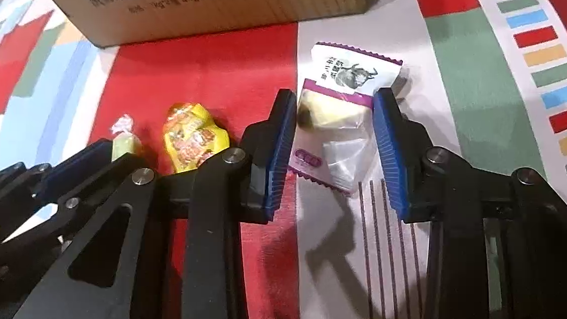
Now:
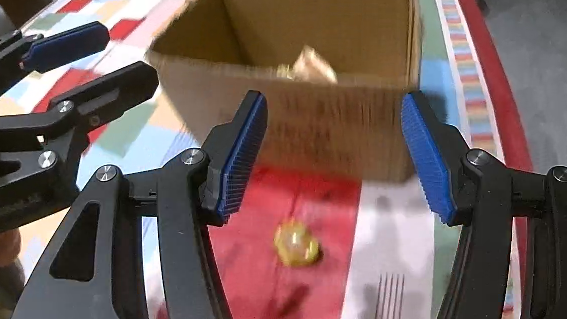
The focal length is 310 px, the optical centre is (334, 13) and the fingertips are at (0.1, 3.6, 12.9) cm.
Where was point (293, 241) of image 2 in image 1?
[184, 139]
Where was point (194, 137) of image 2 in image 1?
[91, 41]
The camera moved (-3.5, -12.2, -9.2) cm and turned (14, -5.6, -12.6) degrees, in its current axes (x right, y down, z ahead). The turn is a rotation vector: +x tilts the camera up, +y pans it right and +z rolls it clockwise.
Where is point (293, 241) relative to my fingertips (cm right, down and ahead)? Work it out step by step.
Match in image 1: (184, 139)
Lens distortion: large, but it has little effect on this depth
Without the rotation = (184, 139) rotated by (-14, 5.6, 12.6) degrees = (170, 191)
Disparity in x = 170 - 293 = -123 px
Pixels from centre = 170 - 334 = -164 px
Depth = (focal length * move right - pixels from centre * move ahead) / disparity = (310 * (-3.5) - (-164) * (-9.2)) / (-123) = (-1085 - 1508.8) / (-123) = -2593.8 / (-123) = 21.1 cm
Right of the camera: about -3.6 cm
Down from the camera: about 19.6 cm
Offset = (right, down, depth) - fingertips = (-3.6, 19.6, 21.1) - (0.1, 3.6, 12.9) = (-3.7, 16.0, 8.2) cm
Between the fingers? no
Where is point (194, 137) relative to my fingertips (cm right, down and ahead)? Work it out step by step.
Match in image 1: (91, 41)
Lens distortion: too large to triangulate
Depth by eye: about 30.0 cm
Right of the camera: about -15.5 cm
Down from the camera: about 13.7 cm
Offset = (right, down, depth) - fingertips = (-15.5, 13.7, 30.0) - (0.1, 3.6, 12.9) = (-15.6, 10.1, 17.1) cm
Between the fingers? no
